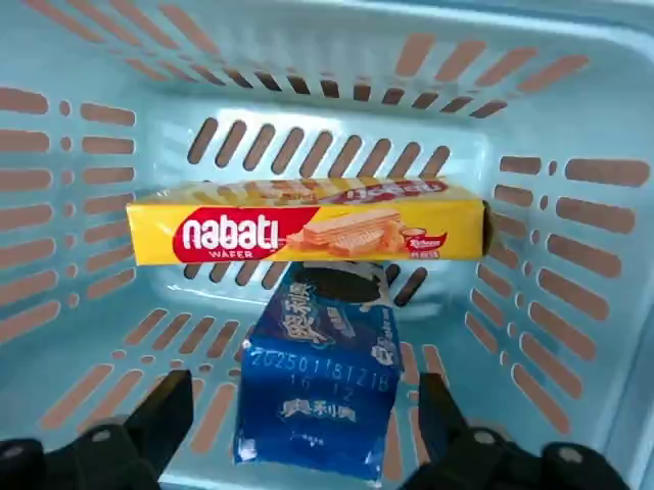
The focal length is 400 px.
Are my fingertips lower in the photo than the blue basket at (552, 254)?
yes
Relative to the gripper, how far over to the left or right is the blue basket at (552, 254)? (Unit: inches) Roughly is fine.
5 inches right
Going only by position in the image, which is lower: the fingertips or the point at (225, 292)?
the fingertips
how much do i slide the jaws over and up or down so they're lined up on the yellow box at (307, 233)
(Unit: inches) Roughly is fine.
0 inches left / 2 inches up
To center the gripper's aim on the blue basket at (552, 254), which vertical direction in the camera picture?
up
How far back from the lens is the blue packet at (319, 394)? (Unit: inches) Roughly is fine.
about 6 inches
